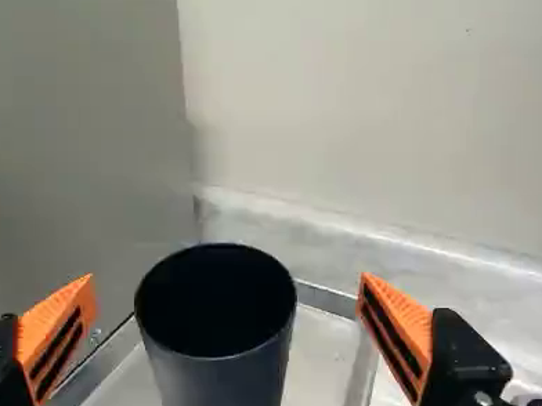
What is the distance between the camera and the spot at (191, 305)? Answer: Around 0.215 m
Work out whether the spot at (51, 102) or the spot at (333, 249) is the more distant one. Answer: The spot at (333, 249)
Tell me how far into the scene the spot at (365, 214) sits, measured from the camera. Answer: Around 0.400 m
